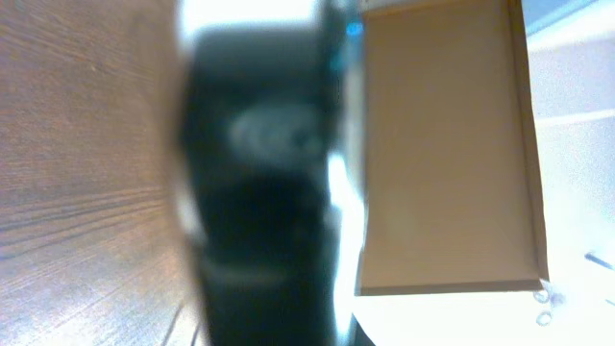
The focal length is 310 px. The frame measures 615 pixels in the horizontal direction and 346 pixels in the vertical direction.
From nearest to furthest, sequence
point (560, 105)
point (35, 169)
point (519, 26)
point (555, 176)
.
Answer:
point (35, 169) → point (519, 26) → point (560, 105) → point (555, 176)

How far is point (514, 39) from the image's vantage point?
2.779 feet

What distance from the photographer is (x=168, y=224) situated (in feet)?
1.441

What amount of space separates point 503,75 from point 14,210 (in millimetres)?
1032

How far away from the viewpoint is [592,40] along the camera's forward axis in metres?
2.040

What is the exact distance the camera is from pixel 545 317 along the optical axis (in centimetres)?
240.9

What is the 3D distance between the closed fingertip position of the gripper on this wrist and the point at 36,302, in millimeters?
273

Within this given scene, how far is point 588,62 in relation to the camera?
207.3cm

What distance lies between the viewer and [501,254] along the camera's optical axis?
879mm

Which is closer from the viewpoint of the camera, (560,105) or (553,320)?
(560,105)

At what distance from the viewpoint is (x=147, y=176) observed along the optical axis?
1.333 ft

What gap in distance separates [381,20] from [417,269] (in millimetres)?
742

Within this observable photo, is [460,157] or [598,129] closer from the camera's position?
[460,157]

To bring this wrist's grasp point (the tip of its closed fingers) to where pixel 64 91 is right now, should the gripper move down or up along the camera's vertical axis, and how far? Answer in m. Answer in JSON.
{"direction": "up", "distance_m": 0.113}

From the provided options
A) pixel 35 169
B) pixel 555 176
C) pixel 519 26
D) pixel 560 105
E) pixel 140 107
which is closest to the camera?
pixel 35 169

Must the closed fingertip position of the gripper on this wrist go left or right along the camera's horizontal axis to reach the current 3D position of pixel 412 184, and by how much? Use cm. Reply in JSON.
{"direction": "right", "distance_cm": 30.6}

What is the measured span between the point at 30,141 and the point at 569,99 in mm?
2781

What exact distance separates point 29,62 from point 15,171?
9.7 cm

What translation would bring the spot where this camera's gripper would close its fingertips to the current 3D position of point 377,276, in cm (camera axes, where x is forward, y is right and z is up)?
(85.2, 21.1, -27.8)

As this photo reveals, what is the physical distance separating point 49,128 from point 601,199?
3.066 m

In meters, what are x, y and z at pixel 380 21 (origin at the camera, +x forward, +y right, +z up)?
(0.912, 0.211, 0.447)

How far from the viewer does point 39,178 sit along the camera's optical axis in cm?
26.2

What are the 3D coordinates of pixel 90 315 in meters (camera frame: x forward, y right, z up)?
(0.294, -0.207, -0.135)

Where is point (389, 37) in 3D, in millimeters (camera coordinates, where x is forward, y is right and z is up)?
(908, 238, 397)

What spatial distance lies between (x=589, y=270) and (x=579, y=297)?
223 millimetres

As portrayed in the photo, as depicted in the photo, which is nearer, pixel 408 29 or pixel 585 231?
pixel 408 29

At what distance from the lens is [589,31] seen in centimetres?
181.5
